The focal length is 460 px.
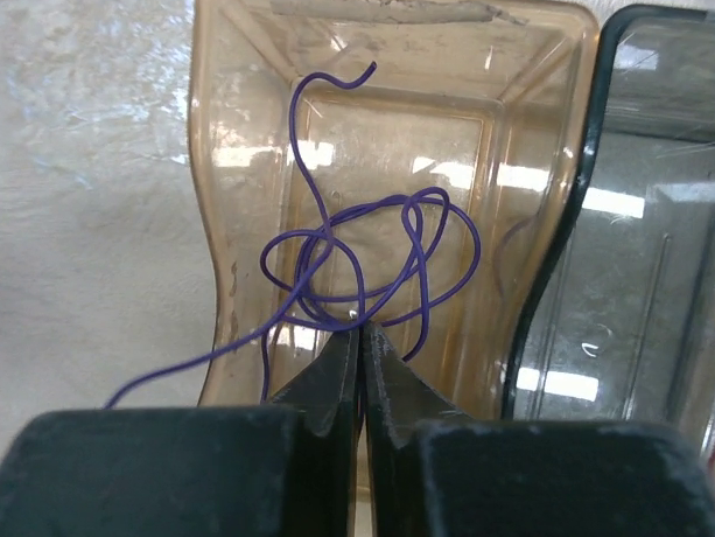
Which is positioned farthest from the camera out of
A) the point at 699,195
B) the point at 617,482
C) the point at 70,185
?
the point at 70,185

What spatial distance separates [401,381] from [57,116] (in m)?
0.16

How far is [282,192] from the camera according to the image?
0.16 meters

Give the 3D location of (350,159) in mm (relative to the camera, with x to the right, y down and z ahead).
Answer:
(-2, -37, 159)

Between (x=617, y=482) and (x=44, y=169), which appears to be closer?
(x=617, y=482)

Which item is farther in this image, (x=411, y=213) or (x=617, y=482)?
(x=411, y=213)

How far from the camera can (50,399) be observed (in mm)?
183

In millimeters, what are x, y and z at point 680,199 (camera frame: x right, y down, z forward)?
(107, -23, 149)

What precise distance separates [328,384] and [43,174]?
0.488 feet

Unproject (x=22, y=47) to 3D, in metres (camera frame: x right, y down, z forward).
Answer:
(-0.119, -0.079, 0.166)

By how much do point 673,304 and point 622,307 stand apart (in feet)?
0.06

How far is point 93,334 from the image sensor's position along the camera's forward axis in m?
0.18

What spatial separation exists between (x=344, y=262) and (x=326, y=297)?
0.01m

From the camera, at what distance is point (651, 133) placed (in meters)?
0.15

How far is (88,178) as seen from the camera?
17.0 cm

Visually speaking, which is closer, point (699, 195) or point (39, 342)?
point (699, 195)

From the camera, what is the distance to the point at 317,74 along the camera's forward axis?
0.15 metres

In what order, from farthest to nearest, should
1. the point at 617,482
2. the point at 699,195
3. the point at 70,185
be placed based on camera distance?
the point at 70,185 > the point at 699,195 > the point at 617,482

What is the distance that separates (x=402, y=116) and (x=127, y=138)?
99 mm

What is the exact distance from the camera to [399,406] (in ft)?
0.26

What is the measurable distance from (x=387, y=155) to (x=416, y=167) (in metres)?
0.01

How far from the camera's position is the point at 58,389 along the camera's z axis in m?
0.18

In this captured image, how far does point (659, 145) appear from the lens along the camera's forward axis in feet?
0.48
